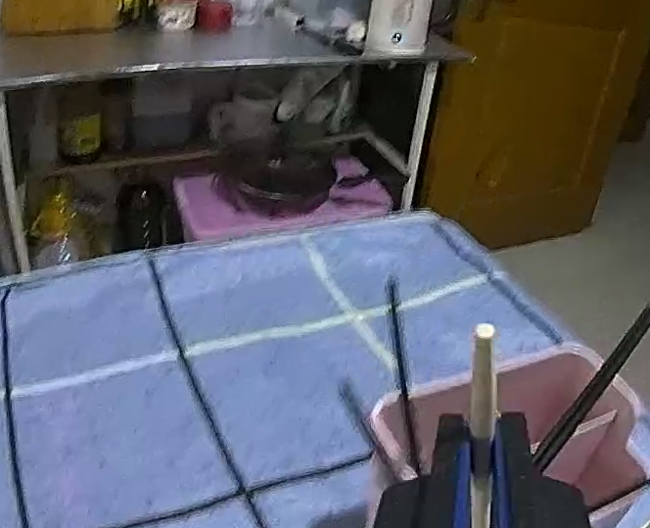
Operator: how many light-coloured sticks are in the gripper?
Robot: just one
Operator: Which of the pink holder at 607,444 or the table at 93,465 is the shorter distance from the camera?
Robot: pink holder
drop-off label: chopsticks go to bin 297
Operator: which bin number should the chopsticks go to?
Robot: they should go to bin 297.
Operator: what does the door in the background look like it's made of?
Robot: it looks like it's made of wood.
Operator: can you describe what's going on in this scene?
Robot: a dark gripper is holding a pale stick near a pink divided container with some dark sticks in it, on a surface covered by a blue checked cloth. behind it there's a grey counter with bottles and other kitchen-looking things on the shelf below. a brown door stands off to the right.
